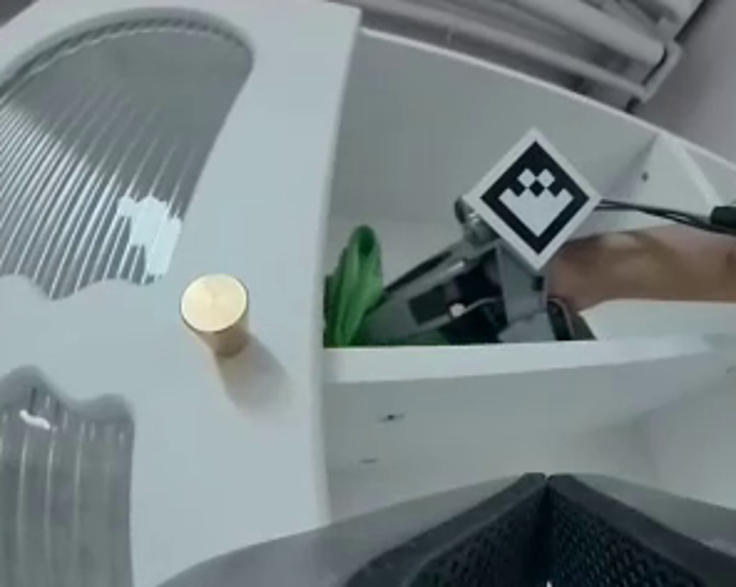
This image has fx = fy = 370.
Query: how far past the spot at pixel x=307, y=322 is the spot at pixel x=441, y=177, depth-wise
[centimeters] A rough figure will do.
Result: 32
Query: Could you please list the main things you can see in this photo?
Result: White cabinet, door, knob, green item, gripper, arm
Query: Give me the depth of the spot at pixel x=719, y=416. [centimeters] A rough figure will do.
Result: 27
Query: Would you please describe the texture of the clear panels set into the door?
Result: Ribbed, with parallel lines
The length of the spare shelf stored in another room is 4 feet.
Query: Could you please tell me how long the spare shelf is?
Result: The spare shelf is 4 feet long.
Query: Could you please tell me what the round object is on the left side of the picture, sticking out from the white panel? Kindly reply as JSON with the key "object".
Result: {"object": "gold-coloured knob"}
